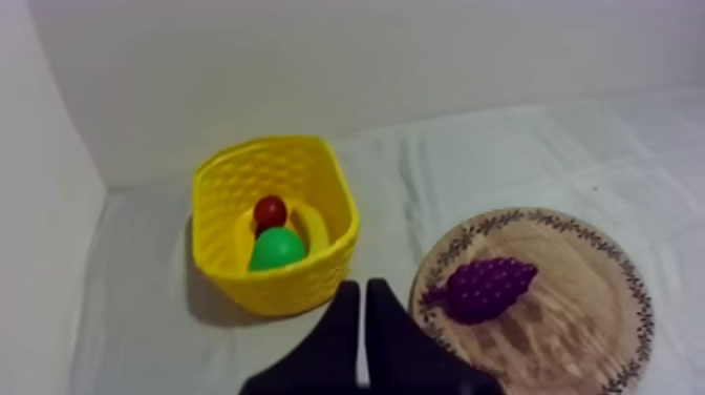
Depth to point [495, 270], please. Give it in millimetres. A rough figure will do. 463
Find which of point [600, 323] and point [142, 178] lies farther from the camera. point [142, 178]
Tell me the distance from the viewpoint to point [626, 183]. Give it in millimetres. A rough figure will do. 596
Tell me the distance between the camera and point [167, 67]. Give it in millimetres. A rough figure will do. 613
the depth at point [666, 82]? Give it in millimetres. A rough figure will do. 805
